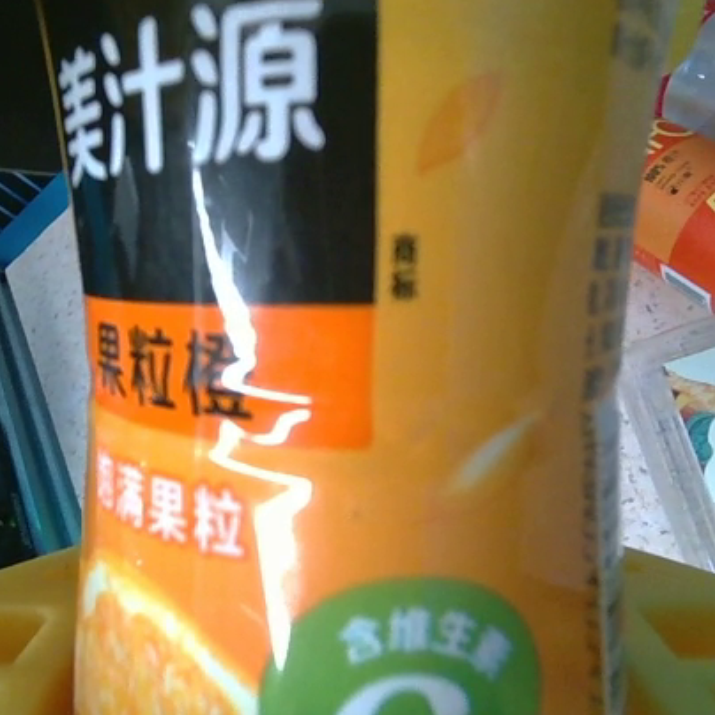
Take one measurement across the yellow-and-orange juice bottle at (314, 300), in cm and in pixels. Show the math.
True size: about 4.3 cm
Edges: (87, 300), (622, 300)
Size in pixels = 622 - 87 = 535 px
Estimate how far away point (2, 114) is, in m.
0.089
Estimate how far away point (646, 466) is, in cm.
28.1
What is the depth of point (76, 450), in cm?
45.7
